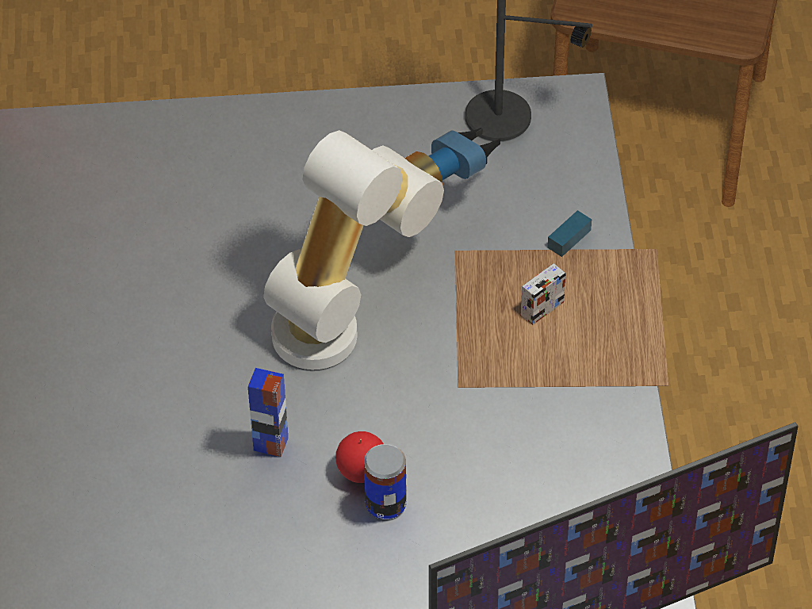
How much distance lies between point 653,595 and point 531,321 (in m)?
0.674

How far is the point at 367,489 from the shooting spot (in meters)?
4.096

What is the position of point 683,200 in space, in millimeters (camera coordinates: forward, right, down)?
(5544, 595, -223)

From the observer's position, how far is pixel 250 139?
4656mm

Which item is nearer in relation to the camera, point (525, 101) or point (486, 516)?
point (486, 516)

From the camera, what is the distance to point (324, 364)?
4.316m

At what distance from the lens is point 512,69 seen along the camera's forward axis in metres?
5.792

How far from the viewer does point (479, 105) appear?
15.373 feet

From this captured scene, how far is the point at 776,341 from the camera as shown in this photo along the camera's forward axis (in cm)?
530.2

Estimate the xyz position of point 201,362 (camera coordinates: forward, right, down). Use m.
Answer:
(4.340, -0.344, 0.098)

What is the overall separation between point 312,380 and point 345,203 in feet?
1.138

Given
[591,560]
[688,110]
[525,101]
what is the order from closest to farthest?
1. [591,560]
2. [525,101]
3. [688,110]

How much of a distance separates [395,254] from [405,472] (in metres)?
0.540

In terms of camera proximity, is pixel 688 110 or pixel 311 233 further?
pixel 688 110

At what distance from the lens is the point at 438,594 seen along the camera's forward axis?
11.771ft

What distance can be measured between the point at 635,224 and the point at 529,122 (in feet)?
2.938

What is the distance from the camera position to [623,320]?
438.8 centimetres
